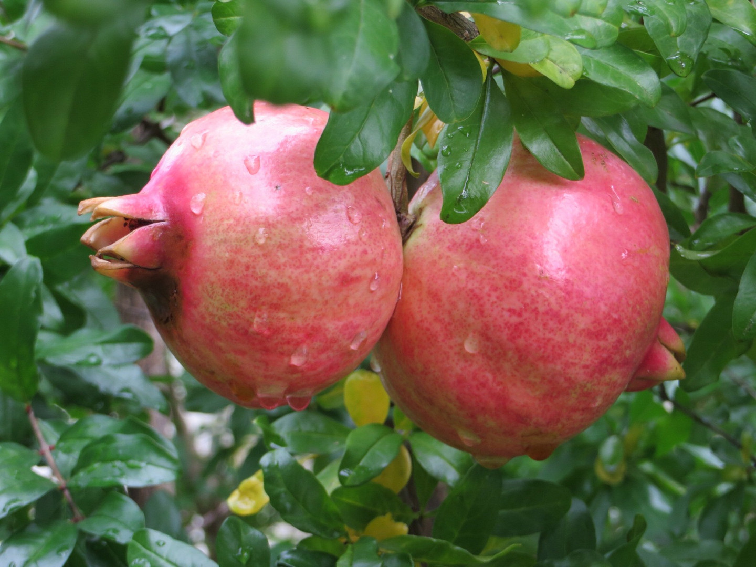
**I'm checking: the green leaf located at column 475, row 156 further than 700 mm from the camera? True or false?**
False

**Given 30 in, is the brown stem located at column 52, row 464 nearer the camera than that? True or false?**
True

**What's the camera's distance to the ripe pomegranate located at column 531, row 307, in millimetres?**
281 mm, roughly.

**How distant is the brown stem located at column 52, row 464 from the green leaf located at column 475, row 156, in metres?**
Straight line: 0.187 m.

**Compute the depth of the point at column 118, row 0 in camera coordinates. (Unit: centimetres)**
Maybe 17.9 cm.

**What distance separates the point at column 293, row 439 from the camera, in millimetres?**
The point at column 293, row 439 sits about 377 mm away.

